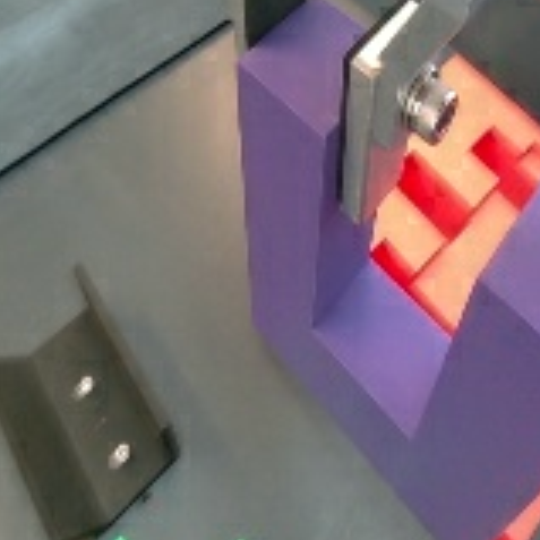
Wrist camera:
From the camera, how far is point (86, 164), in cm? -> 49.5 cm
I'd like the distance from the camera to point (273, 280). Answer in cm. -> 18.8 cm
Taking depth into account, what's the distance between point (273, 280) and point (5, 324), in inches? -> 12.6 in
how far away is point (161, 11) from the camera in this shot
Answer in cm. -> 54.0 cm
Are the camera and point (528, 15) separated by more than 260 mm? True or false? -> True
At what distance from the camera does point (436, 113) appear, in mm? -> 112 mm
